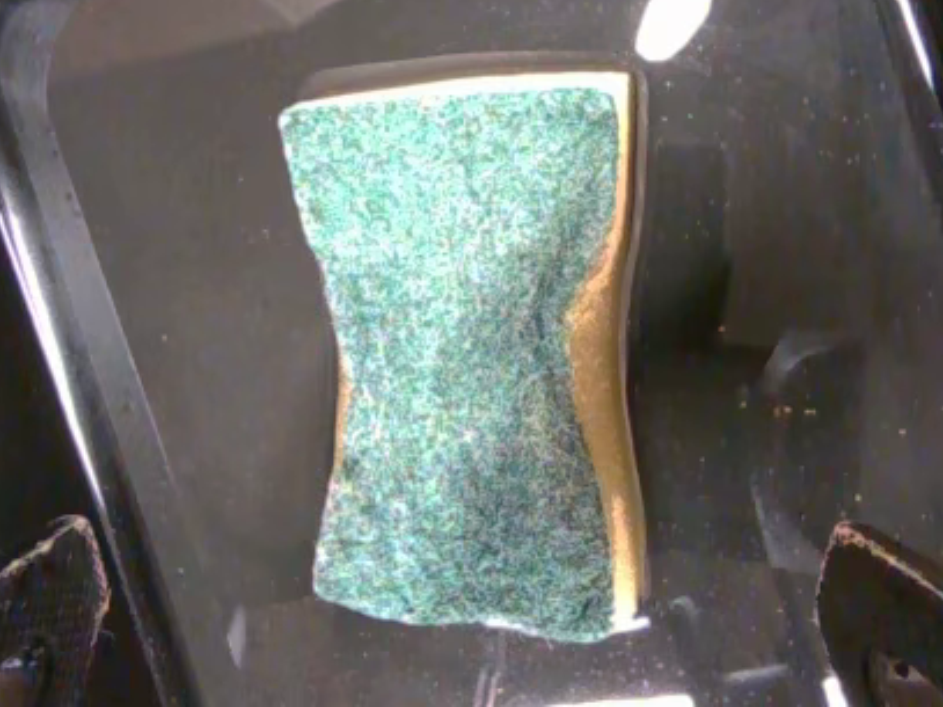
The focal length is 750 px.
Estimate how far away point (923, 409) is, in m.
0.127
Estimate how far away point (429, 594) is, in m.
0.126
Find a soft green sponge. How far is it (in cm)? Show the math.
Pixel: (464, 348)
Edges: (450, 93), (450, 622)
Apparent size = 622 - 93 = 529 px
Actual size ~ 8.6 cm
Depth = focal length * actual size / apparent size = 750 * 8.6 / 529 = 12.2 cm
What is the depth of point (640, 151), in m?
0.134
